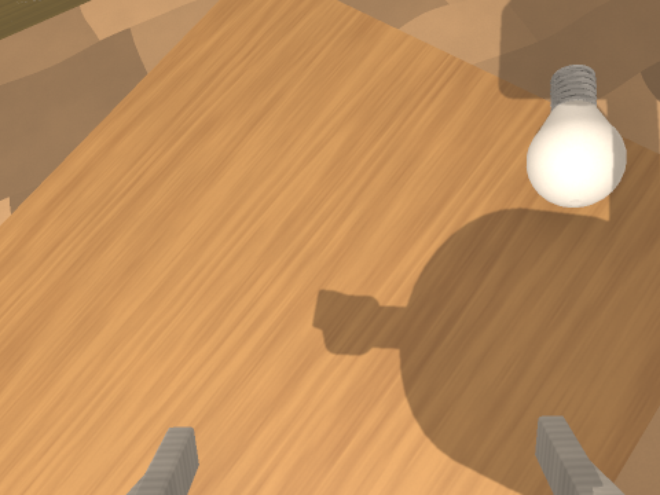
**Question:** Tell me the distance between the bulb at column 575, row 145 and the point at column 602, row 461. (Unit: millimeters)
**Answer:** 105

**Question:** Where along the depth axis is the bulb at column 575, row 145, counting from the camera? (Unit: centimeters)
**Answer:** 17.8

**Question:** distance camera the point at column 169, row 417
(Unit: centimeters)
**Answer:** 20.8

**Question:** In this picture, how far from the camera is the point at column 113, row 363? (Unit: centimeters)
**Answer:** 22.1

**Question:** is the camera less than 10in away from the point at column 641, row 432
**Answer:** yes

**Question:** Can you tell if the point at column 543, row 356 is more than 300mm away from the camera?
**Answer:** no

